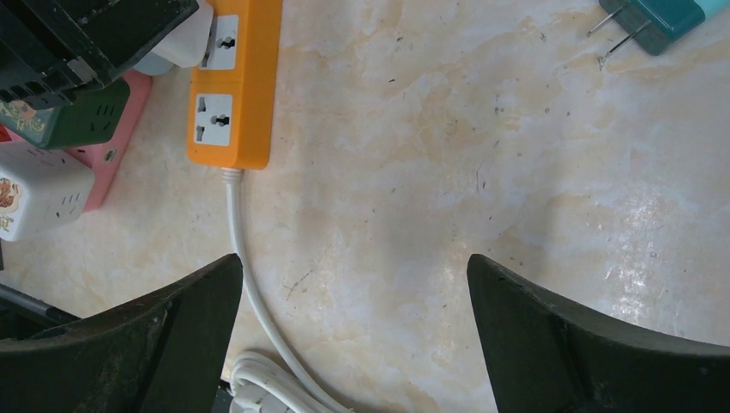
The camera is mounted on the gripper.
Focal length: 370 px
If this photo were mirrored by mistake, on which side of the teal plug located at 658,21 would the orange power strip located at 234,75 appear, left or right?
A: right
B: left
A
Pushing the orange power strip located at 234,75 in a straight line until it touches the teal plug located at 658,21: which way does the orange power strip located at 234,75 travel in the camera's view, right or left?
A: left
B: right
B
If the camera were focused on the teal plug located at 658,21, would switching to the orange power strip located at 234,75 mean focusing nearer?
A: yes
B: no
B
